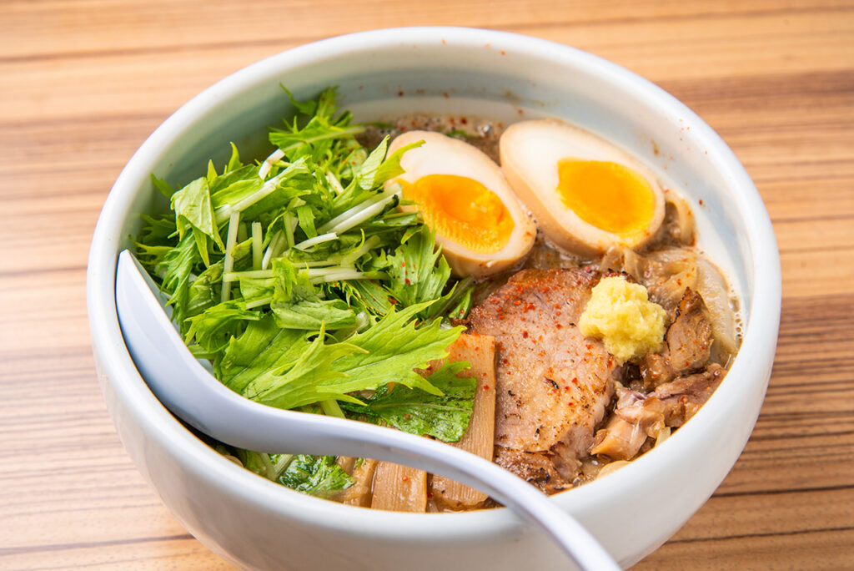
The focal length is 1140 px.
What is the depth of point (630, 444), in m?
0.294
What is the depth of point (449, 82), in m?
0.364
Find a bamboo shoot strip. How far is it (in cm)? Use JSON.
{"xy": [478, 421], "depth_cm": 29.4}
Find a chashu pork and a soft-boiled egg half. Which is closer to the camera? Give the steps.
Chashu pork: at (545, 371), depth ≈ 30.8 cm
Soft-boiled egg half: at (580, 186), depth ≈ 35.4 cm
Depths: 30.8 < 35.4
Closer: chashu pork
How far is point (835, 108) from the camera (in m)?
0.417
